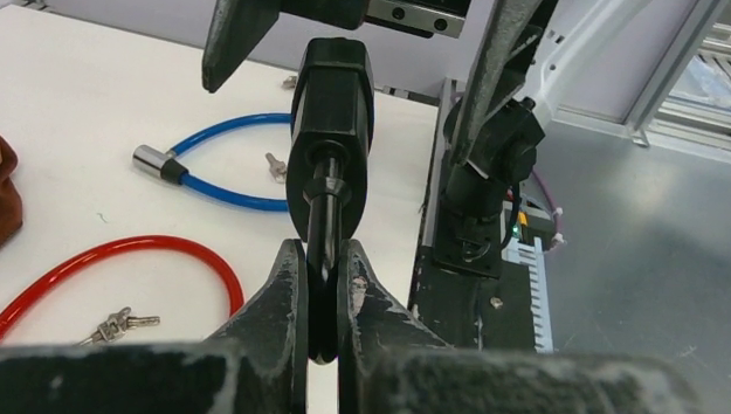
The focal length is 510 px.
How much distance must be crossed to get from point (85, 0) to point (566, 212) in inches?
32.70

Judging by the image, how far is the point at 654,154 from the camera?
75.0 cm

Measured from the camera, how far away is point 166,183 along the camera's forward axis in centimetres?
53.1

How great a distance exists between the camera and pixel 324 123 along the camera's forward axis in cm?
14.8

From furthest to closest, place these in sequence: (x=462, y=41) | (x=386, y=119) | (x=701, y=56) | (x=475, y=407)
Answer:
(x=701, y=56) → (x=462, y=41) → (x=386, y=119) → (x=475, y=407)

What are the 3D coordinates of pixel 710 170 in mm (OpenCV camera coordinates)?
(488, -53, 743)

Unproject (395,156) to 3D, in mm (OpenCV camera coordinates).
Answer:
(37, -65, 642)

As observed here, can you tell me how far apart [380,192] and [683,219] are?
380mm

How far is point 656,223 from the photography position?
2.058 feet

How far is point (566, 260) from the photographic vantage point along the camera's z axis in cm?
55.4

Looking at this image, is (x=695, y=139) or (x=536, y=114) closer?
(x=536, y=114)

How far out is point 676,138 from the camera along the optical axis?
2.616 ft

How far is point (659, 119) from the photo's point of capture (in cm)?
83.1

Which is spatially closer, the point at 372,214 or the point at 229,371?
the point at 229,371

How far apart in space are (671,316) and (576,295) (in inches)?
3.78

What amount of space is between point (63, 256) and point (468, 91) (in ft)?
1.37

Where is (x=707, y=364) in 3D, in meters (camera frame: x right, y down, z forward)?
(0.311, 0.143, 0.486)

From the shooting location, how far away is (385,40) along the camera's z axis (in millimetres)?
784

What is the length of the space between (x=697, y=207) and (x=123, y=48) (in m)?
0.82

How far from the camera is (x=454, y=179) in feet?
1.79

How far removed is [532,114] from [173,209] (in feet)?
1.18

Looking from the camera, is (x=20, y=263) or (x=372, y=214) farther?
(x=372, y=214)

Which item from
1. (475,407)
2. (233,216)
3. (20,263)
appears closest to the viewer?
(475,407)
